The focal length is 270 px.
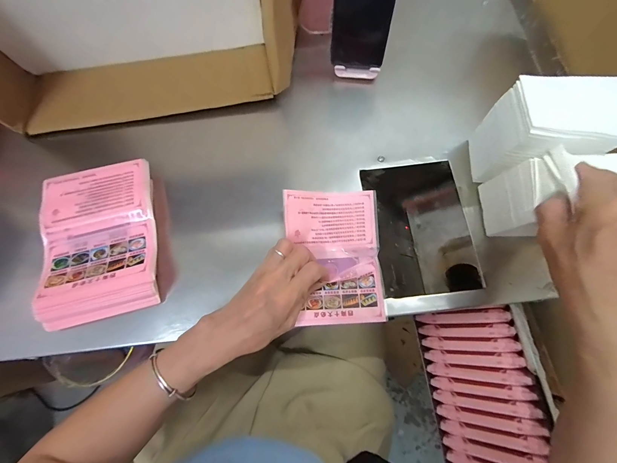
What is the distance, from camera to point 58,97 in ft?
1.240

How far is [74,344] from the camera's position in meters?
0.742

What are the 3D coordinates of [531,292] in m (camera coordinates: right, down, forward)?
(0.265, 0.072, 0.318)

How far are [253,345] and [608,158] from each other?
16.30 inches

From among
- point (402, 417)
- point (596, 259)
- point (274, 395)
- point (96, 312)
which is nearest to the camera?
point (596, 259)

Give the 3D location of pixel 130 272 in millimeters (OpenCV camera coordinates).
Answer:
(-197, 45, 298)

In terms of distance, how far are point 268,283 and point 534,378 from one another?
331 mm

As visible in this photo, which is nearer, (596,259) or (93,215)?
(596,259)

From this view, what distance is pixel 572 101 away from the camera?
27.1cm

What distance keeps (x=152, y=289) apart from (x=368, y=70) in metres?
0.418

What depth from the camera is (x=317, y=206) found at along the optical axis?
0.344 metres

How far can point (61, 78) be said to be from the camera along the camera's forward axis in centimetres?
38.5

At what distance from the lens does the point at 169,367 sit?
268mm

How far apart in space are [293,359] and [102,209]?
1.220 ft

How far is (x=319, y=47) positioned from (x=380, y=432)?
62.9 cm

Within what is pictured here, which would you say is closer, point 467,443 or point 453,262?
point 467,443

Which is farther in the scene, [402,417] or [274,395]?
[402,417]

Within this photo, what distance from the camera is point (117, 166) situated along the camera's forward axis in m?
0.344

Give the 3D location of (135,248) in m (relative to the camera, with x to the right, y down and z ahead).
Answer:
(-0.203, 0.020, 0.316)

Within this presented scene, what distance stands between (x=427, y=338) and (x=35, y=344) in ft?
3.121

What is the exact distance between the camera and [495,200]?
0.323m

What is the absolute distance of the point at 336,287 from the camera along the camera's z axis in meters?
0.324

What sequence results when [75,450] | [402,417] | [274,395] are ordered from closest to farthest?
[75,450], [274,395], [402,417]
